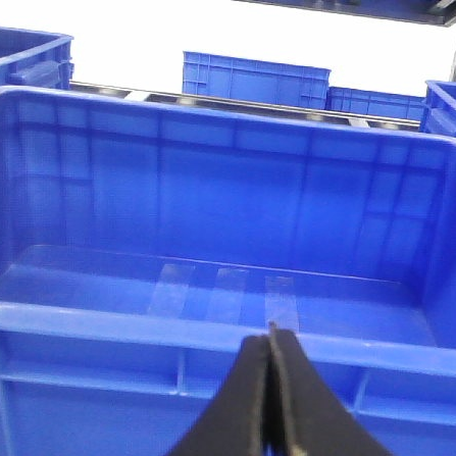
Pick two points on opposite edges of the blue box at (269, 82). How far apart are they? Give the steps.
Real span ≈ 41.8 cm
Edge pixels: (183, 72), (326, 89)
Span in the image = sqrt((326 - 183)^2 + (89 - 72)^2) = 144 px
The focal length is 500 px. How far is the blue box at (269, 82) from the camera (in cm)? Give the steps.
Distance = focal length * real span / span in the image = 500 * 41.8 / 144 = 145.1 cm
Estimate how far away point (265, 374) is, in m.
0.093
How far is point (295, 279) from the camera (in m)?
0.517
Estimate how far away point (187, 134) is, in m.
0.462
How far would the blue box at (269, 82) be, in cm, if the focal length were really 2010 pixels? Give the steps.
Distance = focal length * real span / span in the image = 2010 * 41.8 / 144 = 583.5 cm
